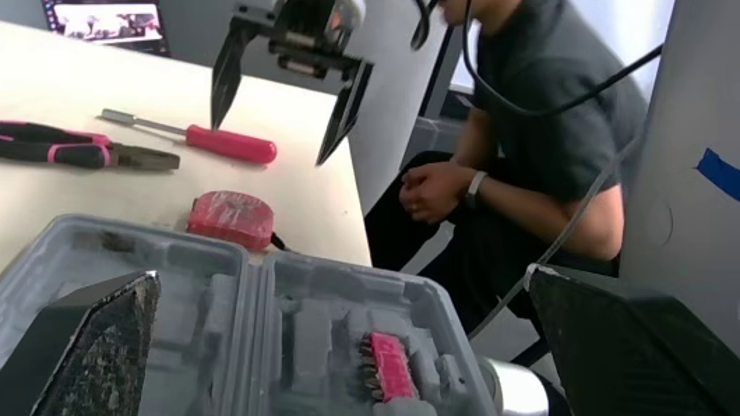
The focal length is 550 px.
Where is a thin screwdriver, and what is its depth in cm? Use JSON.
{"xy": [242, 147], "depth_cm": 48.8}
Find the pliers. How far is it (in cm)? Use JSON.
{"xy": [16, 140], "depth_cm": 41.0}
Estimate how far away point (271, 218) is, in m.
0.393
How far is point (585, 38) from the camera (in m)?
0.793
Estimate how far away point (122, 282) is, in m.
0.089
